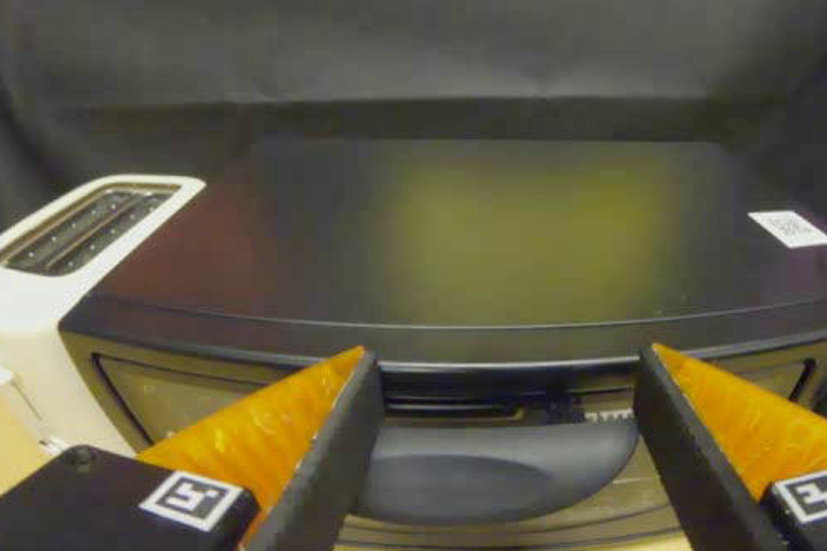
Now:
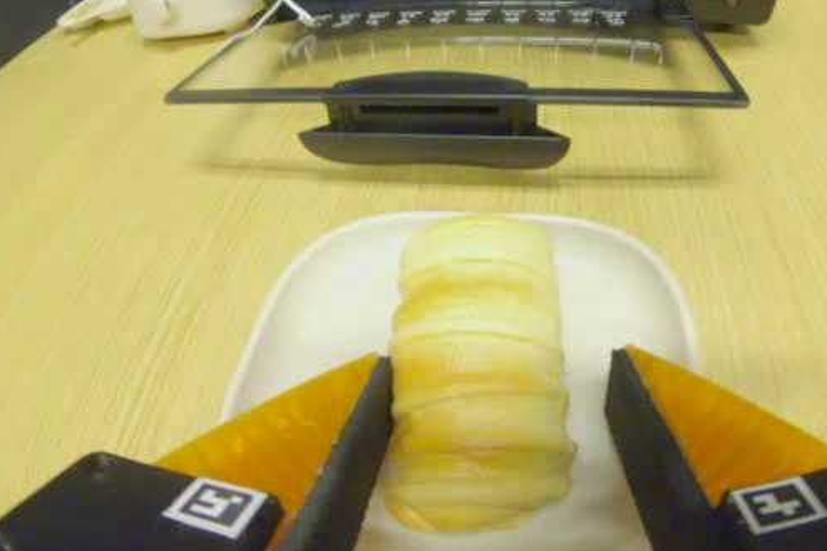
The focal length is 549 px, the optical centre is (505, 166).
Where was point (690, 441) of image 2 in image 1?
on the gripper
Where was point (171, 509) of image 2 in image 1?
on the gripper
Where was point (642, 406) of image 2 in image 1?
on the gripper
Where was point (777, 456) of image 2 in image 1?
on the gripper
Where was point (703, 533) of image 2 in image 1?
on the gripper
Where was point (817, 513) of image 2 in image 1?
on the gripper
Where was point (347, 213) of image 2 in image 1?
out of view
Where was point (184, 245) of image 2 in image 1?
out of view
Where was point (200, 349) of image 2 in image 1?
out of view
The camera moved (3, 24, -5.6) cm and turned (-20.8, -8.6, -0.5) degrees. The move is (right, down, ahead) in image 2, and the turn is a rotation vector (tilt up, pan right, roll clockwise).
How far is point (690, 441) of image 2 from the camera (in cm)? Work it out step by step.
Match in image 1: it moves with the camera, so can't triangulate
Depth ≈ 9.4 cm
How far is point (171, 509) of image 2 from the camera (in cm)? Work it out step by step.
Match in image 1: it moves with the camera, so can't triangulate
Depth ≈ 5.6 cm
